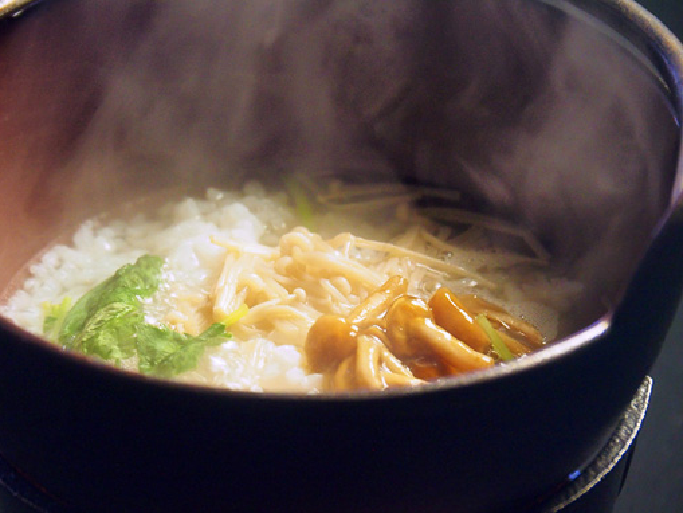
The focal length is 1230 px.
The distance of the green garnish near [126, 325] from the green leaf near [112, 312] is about 0.6 centimetres.
